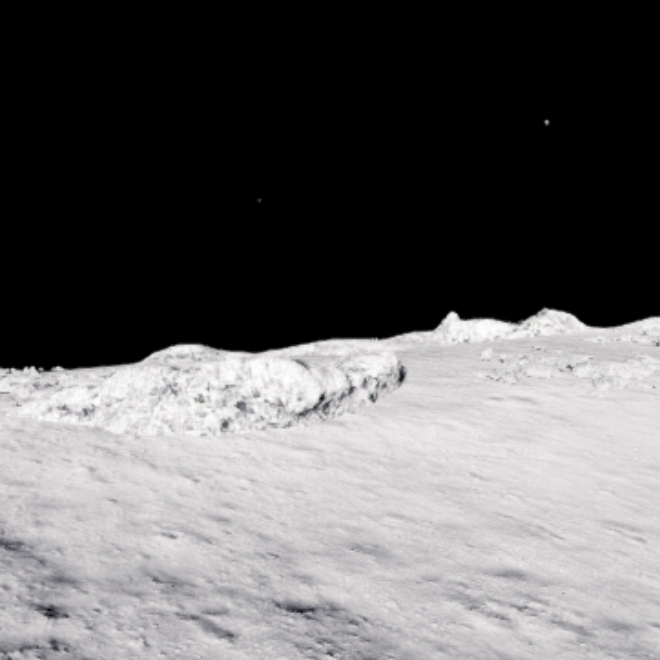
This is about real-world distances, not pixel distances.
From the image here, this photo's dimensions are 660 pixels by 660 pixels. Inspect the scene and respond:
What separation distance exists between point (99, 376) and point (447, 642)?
2220 cm

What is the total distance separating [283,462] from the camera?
55.8ft

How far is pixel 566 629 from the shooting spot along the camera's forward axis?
8865mm

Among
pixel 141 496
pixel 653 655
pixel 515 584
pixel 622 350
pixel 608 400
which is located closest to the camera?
pixel 653 655

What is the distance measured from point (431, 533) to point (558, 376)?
1718 centimetres

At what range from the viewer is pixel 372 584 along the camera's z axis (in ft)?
32.0

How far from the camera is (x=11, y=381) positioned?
25835 mm

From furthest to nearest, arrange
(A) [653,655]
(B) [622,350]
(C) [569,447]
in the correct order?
(B) [622,350], (C) [569,447], (A) [653,655]

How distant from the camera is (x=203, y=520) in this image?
479 inches

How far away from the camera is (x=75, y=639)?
23.0 feet

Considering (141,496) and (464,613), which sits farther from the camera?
(141,496)

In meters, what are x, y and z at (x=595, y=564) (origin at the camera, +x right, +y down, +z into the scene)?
(5.37, 4.81, 11.55)

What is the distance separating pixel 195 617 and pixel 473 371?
22243 mm

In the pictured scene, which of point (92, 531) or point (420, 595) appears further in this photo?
point (92, 531)

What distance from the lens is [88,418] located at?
20398mm

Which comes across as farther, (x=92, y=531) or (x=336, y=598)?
(x=92, y=531)

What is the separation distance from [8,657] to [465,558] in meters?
8.23

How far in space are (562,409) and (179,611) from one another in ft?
61.0

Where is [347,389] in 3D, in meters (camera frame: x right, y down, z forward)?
(0.61, 2.38, 21.99)

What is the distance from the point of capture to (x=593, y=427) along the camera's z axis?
21112 millimetres

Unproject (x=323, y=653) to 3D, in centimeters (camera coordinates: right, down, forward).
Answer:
(-9, 441, 736)

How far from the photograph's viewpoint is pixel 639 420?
21.9 meters

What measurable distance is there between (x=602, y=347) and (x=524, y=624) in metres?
29.3
